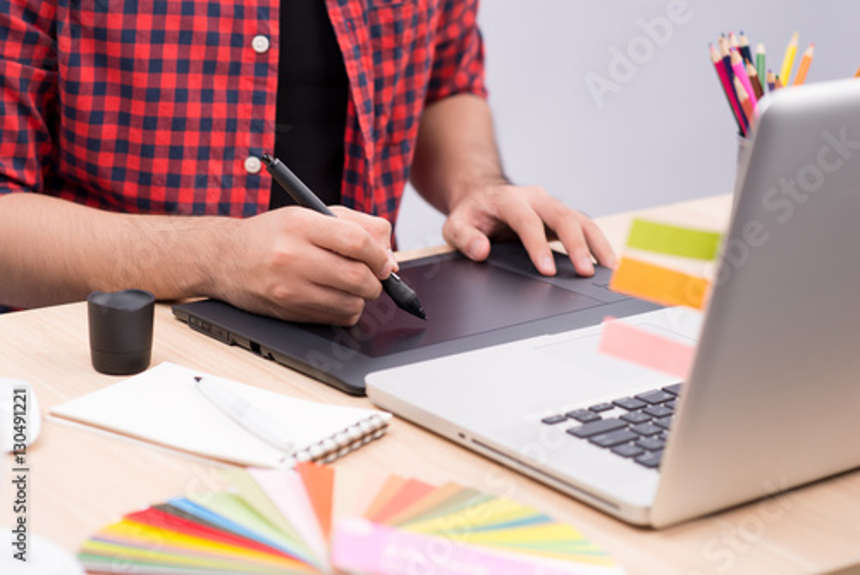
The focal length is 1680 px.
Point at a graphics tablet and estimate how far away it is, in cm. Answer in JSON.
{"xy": [446, 326], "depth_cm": 121.0}
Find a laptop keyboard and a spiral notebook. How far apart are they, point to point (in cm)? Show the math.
Laptop keyboard: pixel (626, 424), depth ≈ 100.7 cm
Spiral notebook: pixel (212, 429), depth ≈ 103.3 cm
Difference across the image ≈ 25.2 cm
Depth difference = 103.3 − 100.7 = 2.6 cm
Straight-line distance = √(difference across the image² + depth difference²) = √(25.2² + 2.6²) = 25.3 cm
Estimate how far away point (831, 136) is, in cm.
85.5
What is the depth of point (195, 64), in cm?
151.0
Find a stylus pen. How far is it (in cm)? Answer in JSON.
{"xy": [320, 207], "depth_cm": 124.9}
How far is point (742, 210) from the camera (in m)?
0.843
